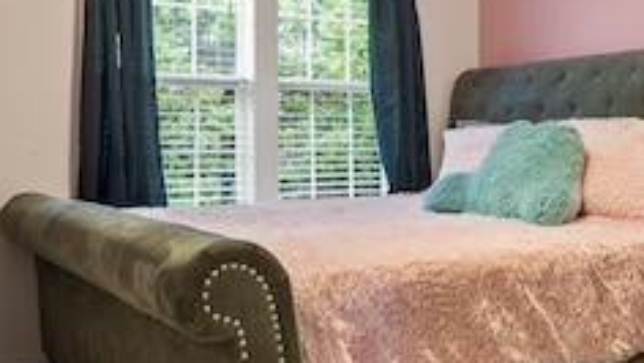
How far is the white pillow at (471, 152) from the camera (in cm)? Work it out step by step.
Edge pixels: (443, 131), (502, 131)
True span ≈ 26.4 cm
Span in pixels = 502 - 443 = 59 px
Focal length ≈ 800 px
Depth = focal length * true span / span in pixels = 800 * 26.4 / 59 = 358.0 cm
